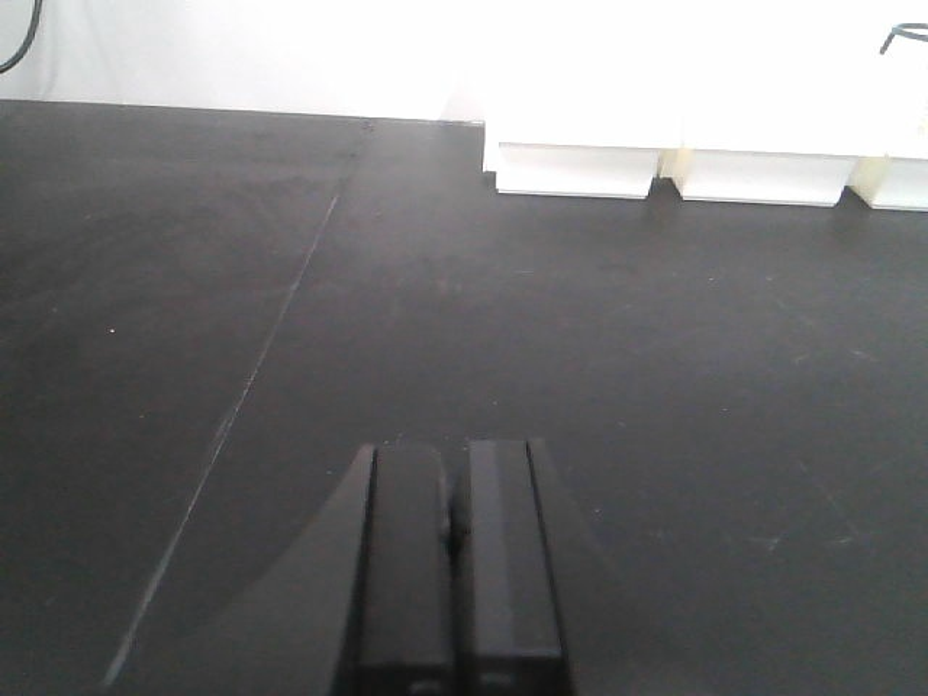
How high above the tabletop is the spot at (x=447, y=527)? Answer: 16.9cm.
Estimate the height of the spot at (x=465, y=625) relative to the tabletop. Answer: 17.3cm.
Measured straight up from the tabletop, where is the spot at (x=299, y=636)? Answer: 17.9cm.
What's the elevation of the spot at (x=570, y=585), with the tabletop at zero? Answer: 17.5cm.
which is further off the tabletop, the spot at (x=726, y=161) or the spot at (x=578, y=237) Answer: The spot at (x=726, y=161).
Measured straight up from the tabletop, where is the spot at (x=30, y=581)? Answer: 0.0cm.
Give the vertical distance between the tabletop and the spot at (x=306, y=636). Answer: 17.9cm.
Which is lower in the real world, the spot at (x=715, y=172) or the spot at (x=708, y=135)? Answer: The spot at (x=715, y=172).
